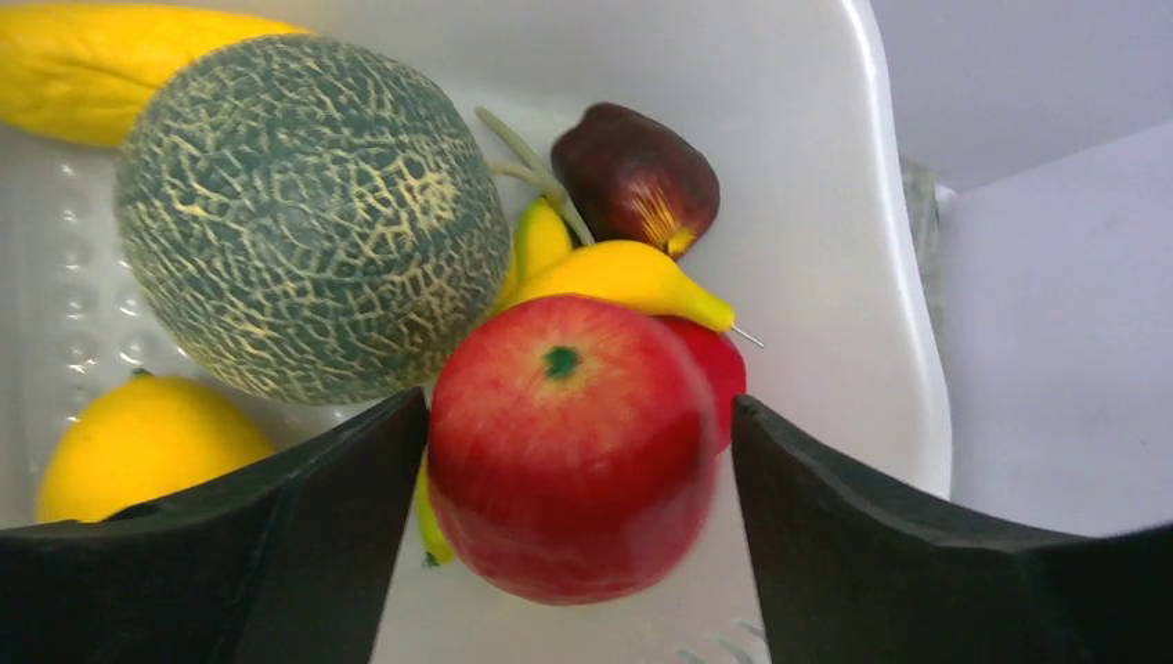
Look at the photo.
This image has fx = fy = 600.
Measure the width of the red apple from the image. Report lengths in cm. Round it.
7 centimetres
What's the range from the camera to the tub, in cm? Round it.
26 centimetres
